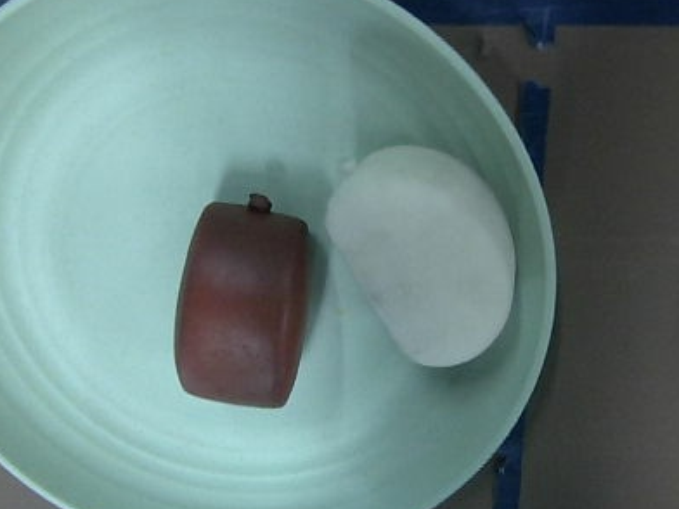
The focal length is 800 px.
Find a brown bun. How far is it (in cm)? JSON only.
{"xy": [243, 303], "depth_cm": 22.6}
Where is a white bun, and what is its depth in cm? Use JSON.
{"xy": [426, 257], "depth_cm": 22.0}
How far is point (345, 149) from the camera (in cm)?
24.6
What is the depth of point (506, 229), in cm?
22.9
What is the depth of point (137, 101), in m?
0.240
